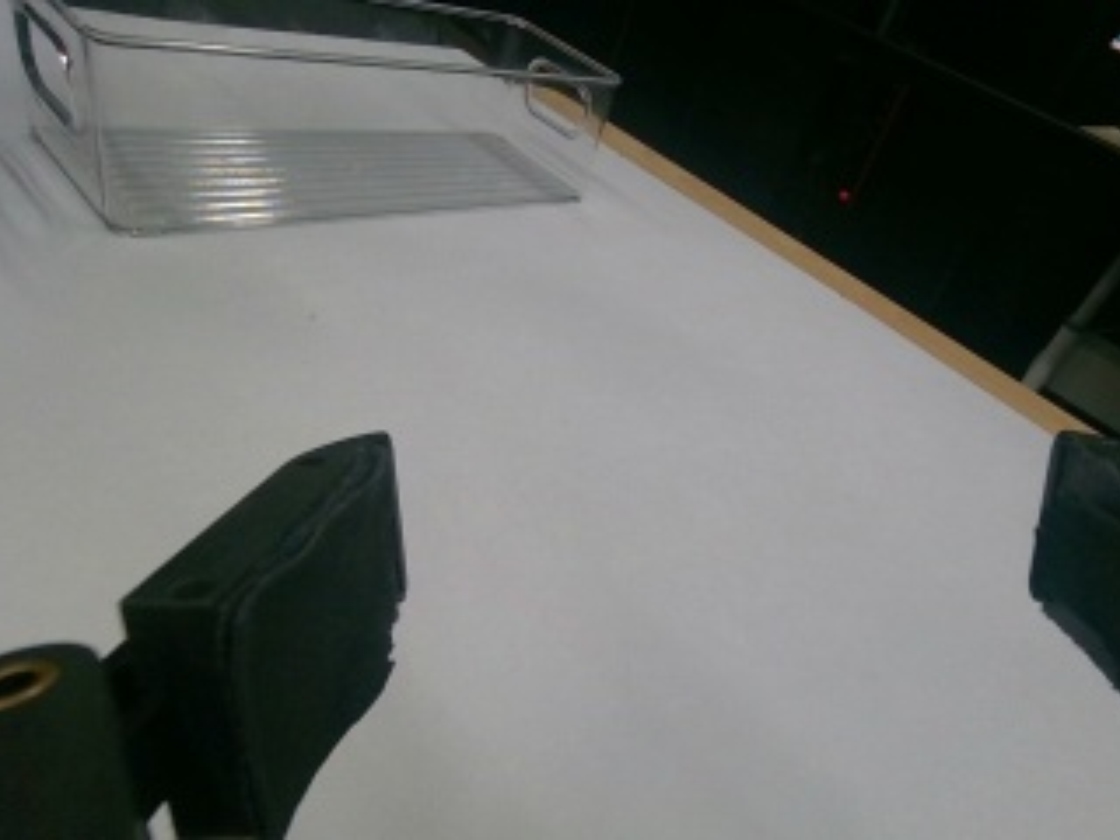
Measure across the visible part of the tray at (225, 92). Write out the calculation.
True size ≈ 26.1 cm
Edge pixels: (33, 117), (603, 117)
Size in pixels = 603 - 33 = 570 px
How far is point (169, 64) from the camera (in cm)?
26.6
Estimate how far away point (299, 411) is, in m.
0.245
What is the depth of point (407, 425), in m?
0.257
